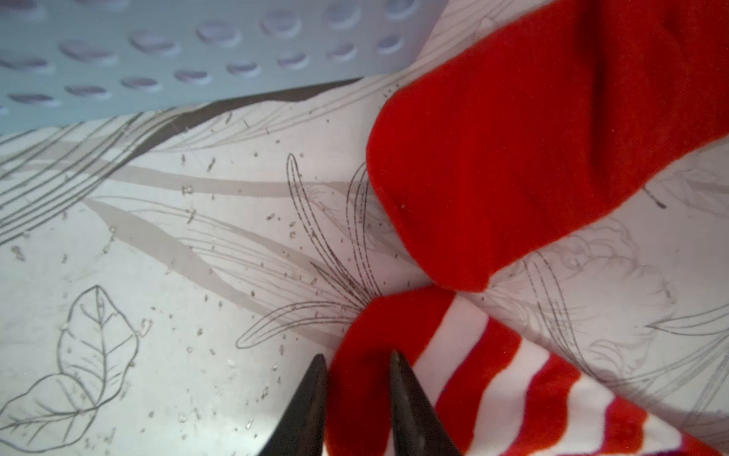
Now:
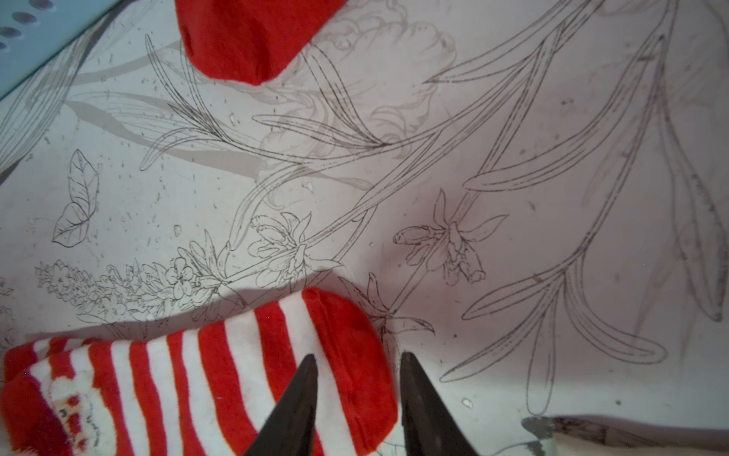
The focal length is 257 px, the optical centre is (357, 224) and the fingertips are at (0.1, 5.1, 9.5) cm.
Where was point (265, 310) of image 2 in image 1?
out of view
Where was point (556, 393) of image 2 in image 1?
out of view
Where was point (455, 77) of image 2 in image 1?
[674, 329]
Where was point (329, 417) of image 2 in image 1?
out of view
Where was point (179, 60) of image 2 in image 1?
[343, 208]
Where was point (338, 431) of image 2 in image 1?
out of view
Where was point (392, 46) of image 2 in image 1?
[620, 281]
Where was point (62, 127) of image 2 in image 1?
[68, 239]
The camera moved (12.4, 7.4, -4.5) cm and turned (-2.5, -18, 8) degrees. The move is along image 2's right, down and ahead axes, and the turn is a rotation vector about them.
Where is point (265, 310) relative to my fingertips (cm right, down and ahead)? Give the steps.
Match in image 1: out of view, so can't triangulate
Depth by eye ≈ 13.0 cm
Right of the camera ≈ -4.7 cm
Down from the camera ≈ 4.1 cm
From the fingertips = (right, down, depth) - fingertips = (-4.7, 4.1, 13.0) - (0.1, 5.1, 9.5) = (-4.8, -1.0, 3.5) cm
Is that point where the fingertips would close? no
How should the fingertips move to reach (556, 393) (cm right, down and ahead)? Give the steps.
Match in image 1: out of view, so can't triangulate
Depth by eye ≈ 10.4 cm
Right of the camera ≈ 8.1 cm
Down from the camera ≈ 6.4 cm
From the fingertips = (right, down, depth) - fingertips = (8.1, 6.4, 10.4) - (0.1, 5.1, 9.5) = (8.0, 1.3, 0.9) cm
Is that point where the fingertips would close? no
